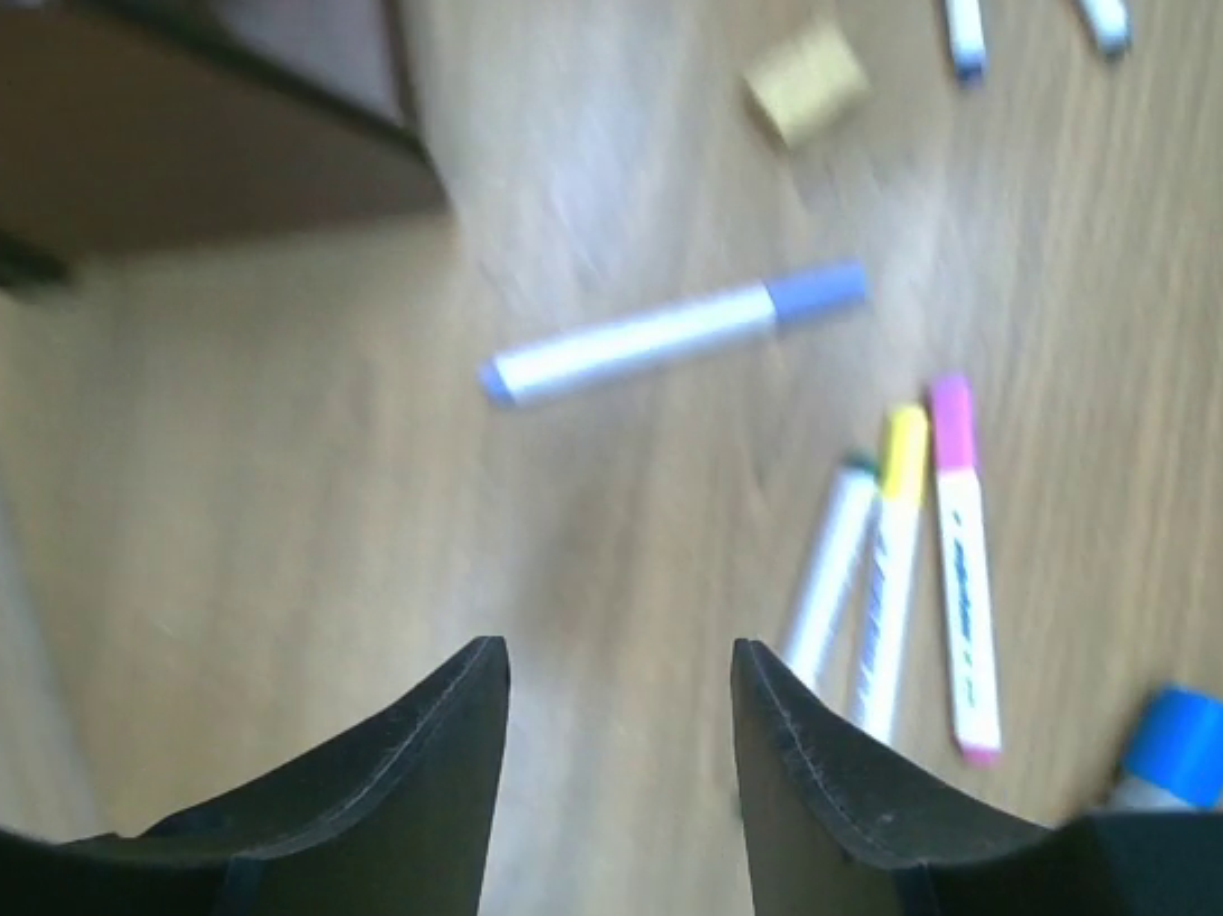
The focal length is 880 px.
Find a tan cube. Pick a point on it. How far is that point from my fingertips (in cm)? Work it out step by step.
Where the fingertips would meet: at (617, 659), depth ≈ 14.9 cm
Tan cube: at (807, 83), depth ≈ 26.8 cm
Ahead = object depth − fingertip depth = 26.8 − 14.9 = 11.9 cm
Right of the fingertips ≈ 5.3 cm
Down from the fingertips ≈ -16.2 cm
Distance = √(ahead² + right² + down²) = √(11.9² + 5.3² + (-16.2)²) = 20.8 cm
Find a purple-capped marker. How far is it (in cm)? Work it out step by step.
Pixel: (587, 357)
Edges: (485, 386), (864, 279)
Size in the image = √((864 − 485)² + (386 − 279)²) = 394 px
Real size ≈ 12.3 cm
Distance = focal length × real size ÷ size in the image = 880 × 12.3 ÷ 394 = 27.5 cm
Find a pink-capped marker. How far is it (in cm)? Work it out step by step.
Pixel: (950, 397)
Edges: (949, 377), (980, 766)
Size in the image = √((980 − 949)² + (766 − 377)²) = 390 px
Real size ≈ 12.8 cm
Distance = focal length × real size ÷ size in the image = 880 × 12.8 ÷ 390 = 28.9 cm
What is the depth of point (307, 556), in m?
0.280
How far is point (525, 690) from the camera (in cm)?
28.4
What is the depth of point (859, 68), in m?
0.268
